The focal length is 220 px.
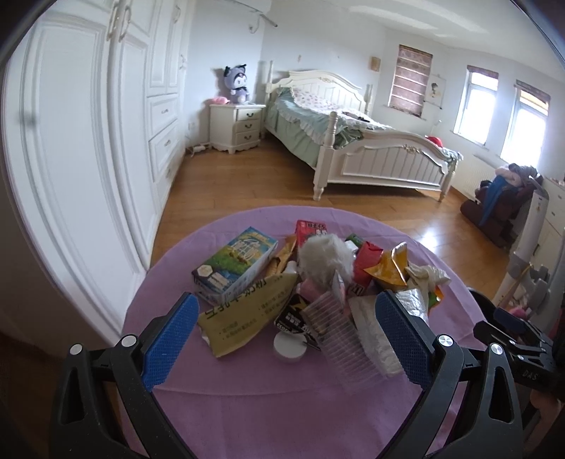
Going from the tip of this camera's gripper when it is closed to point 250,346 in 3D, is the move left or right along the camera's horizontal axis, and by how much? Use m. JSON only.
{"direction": "left", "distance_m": 0.036}

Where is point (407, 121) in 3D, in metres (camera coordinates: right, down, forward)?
(2.261, -2.092, 3.125)

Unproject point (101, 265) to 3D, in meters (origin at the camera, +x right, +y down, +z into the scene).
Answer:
(-0.533, 0.087, 0.469)

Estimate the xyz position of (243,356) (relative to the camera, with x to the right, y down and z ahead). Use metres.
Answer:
(-0.042, 0.129, 0.204)

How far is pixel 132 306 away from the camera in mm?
214

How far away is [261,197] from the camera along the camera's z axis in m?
1.645

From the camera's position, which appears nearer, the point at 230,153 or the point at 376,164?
the point at 376,164

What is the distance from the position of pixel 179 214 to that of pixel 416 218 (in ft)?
6.473

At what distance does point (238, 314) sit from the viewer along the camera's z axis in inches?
8.81

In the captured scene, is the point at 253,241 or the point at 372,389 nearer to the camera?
the point at 372,389

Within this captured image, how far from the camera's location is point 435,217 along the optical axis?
6.077 ft

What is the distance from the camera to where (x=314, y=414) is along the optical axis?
159mm

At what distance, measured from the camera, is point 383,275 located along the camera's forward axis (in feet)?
0.759

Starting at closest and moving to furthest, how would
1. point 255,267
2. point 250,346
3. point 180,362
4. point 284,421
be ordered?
point 284,421 < point 180,362 < point 250,346 < point 255,267

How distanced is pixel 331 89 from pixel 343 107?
0.370 meters

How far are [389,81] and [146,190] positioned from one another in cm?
420.4

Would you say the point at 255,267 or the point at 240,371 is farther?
the point at 255,267

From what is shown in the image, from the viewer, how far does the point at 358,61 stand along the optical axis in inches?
107.25

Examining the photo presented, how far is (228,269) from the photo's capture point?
250 mm

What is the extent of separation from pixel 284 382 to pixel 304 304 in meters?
0.091

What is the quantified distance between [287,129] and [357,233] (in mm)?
2130

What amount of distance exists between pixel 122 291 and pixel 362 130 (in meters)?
1.758

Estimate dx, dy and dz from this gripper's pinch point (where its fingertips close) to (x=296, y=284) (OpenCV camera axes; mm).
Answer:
(15, 21, 114)

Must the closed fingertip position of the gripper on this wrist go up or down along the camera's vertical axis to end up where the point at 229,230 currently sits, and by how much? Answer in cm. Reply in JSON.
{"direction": "up", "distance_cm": 4.3}

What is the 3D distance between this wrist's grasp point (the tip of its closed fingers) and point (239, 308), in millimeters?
117

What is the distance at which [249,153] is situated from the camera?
8.096 feet

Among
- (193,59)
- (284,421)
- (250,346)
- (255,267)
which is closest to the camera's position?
(284,421)
